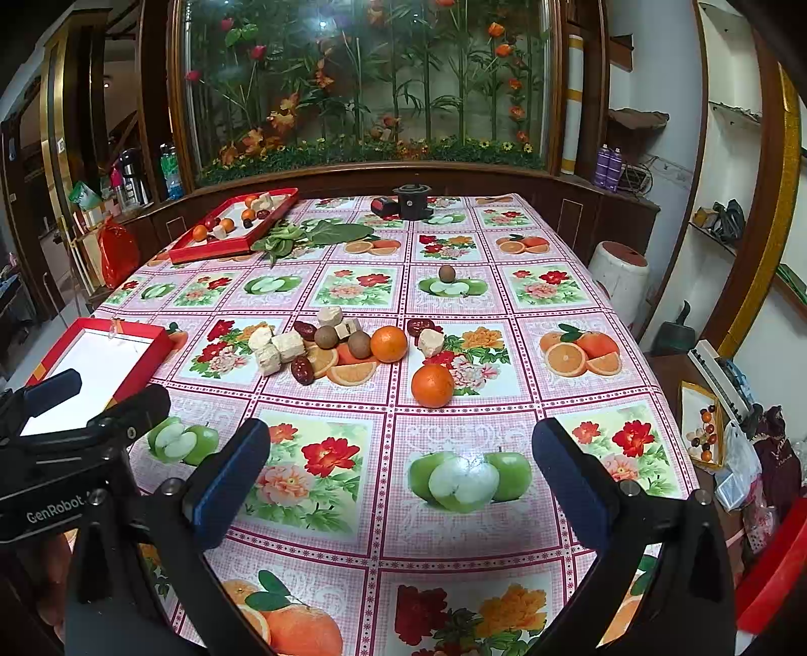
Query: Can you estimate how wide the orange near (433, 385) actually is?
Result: 3.1cm
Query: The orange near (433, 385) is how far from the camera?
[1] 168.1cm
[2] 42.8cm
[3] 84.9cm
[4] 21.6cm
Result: [4] 21.6cm
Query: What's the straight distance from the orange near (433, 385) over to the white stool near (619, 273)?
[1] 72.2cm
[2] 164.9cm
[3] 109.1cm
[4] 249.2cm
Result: [3] 109.1cm
